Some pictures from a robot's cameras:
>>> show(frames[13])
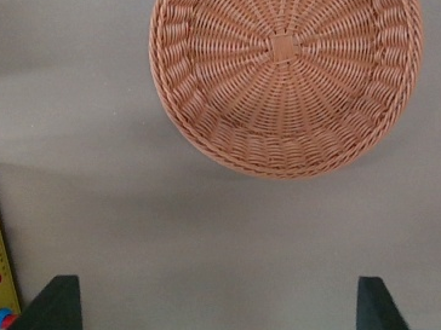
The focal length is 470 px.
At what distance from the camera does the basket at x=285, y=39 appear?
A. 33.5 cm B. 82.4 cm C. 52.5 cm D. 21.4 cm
C.
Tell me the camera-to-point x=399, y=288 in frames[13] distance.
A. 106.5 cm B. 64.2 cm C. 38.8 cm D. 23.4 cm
B.
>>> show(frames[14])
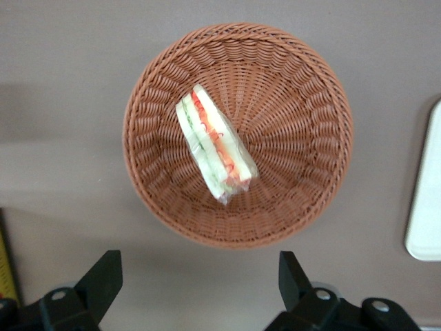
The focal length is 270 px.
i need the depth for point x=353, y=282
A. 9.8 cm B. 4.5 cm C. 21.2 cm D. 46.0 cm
D.
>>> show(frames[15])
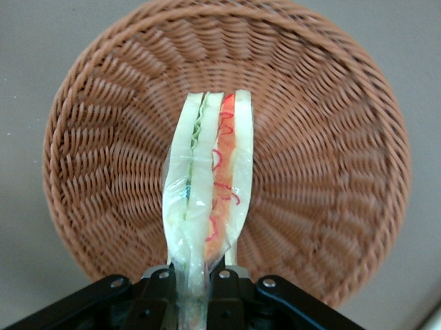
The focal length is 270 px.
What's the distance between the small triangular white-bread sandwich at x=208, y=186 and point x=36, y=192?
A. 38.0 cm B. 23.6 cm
B.
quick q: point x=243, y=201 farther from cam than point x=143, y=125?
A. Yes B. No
B.
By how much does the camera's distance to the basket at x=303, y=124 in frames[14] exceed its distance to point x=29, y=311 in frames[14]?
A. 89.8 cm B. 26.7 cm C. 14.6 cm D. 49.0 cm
B.
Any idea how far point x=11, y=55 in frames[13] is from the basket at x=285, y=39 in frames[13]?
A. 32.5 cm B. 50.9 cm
A.
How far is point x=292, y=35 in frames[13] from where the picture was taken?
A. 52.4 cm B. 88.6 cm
A.
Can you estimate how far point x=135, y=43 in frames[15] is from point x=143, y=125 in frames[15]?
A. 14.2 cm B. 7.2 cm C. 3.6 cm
B.
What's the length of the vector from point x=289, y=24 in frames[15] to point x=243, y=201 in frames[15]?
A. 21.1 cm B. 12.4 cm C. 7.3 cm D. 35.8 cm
B.
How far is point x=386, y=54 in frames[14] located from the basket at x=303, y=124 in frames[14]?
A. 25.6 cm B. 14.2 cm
B.
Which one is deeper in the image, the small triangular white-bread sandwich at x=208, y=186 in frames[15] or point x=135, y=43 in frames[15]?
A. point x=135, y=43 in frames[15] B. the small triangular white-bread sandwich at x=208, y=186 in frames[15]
A.
